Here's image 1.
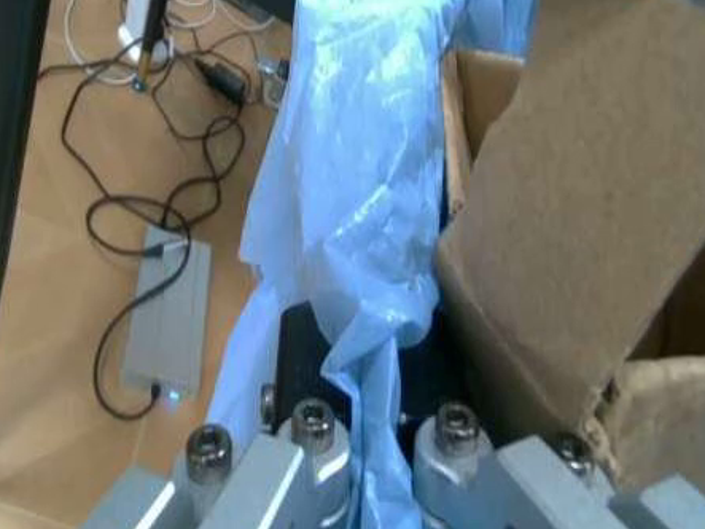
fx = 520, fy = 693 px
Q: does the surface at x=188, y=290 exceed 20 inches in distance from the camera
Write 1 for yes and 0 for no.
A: 1
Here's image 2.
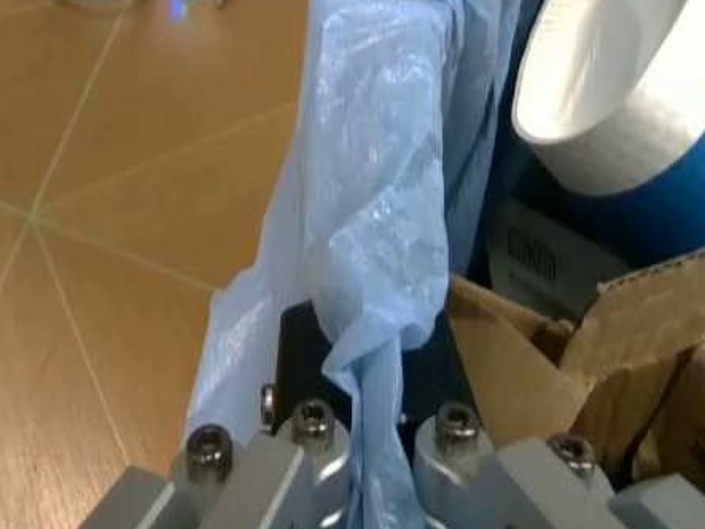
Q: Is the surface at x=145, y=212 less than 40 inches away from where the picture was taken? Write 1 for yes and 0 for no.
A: 1
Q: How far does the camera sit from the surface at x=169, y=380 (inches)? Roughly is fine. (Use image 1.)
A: 36
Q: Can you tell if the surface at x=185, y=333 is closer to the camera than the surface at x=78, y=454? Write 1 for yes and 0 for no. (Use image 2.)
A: 0
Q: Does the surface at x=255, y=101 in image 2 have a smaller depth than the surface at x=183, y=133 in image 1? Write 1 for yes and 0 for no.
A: 1
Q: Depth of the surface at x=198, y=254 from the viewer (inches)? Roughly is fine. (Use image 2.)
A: 15
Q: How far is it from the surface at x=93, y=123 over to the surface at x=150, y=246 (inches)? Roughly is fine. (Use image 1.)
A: 12
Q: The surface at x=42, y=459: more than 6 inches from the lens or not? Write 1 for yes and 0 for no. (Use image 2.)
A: 1
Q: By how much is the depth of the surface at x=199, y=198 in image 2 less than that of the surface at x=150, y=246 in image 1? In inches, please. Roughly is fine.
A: 24
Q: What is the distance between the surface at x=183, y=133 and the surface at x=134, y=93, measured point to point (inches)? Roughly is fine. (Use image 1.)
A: 6
